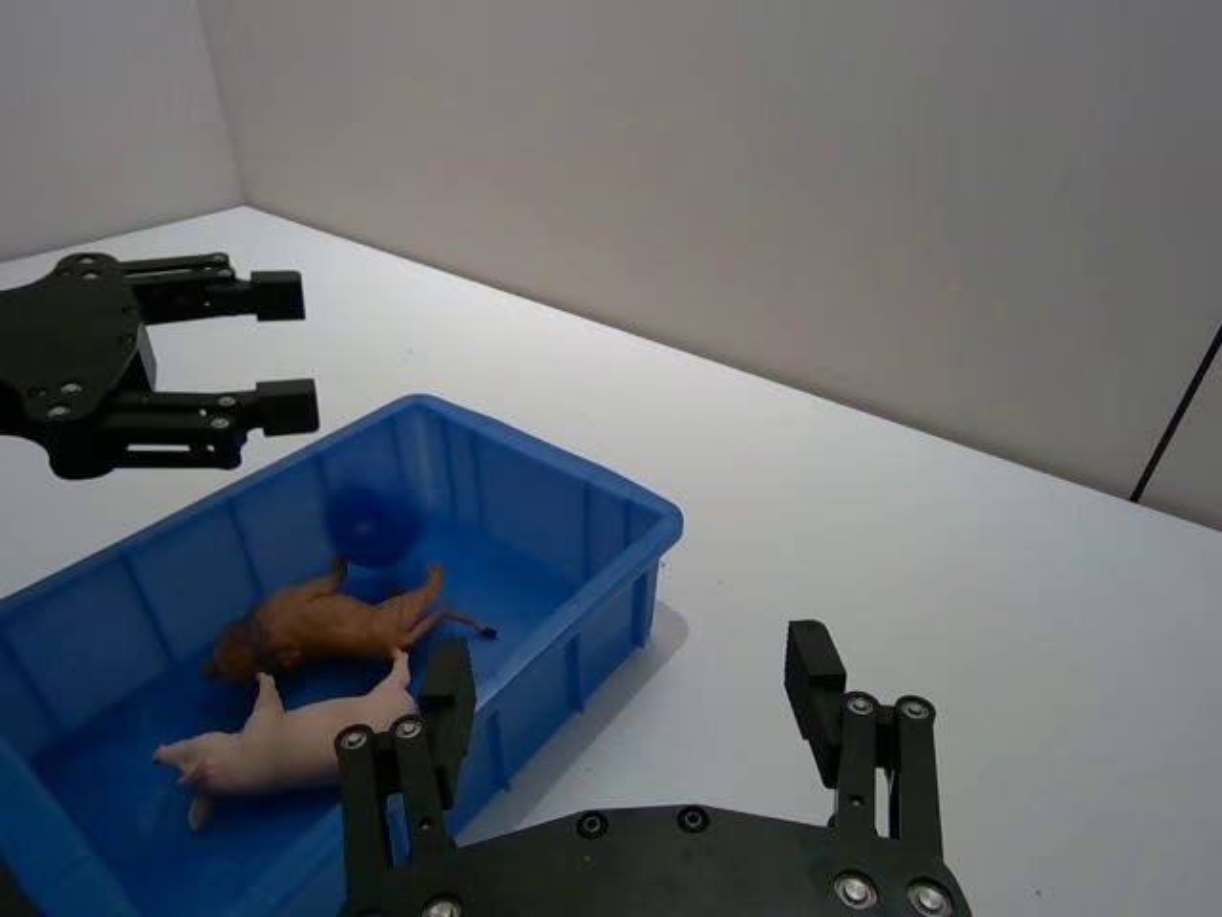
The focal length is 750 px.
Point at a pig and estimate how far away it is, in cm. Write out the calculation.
Location: (275, 746)
Endpoints: (270, 675), (306, 788)
Size in the image = sqrt((306 - 270)**2 + (788 - 675)**2) = 119 px
Real size ~ 4.8 cm
Depth = focal length * real size / size in the image = 750 * 4.8 / 119 = 30.3 cm
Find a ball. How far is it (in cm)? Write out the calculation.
Location: (365, 520)
Endpoints: (327, 525), (422, 525)
Size in the image = 422 - 327 = 95 px
Real size ~ 4.7 cm
Depth = focal length * real size / size in the image = 750 * 4.7 / 95 = 37.1 cm
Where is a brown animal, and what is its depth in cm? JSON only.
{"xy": [325, 625], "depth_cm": 32.9}
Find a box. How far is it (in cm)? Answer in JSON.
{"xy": [573, 501], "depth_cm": 36.8}
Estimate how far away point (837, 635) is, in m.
0.374
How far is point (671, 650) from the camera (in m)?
0.364
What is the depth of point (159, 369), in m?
0.581
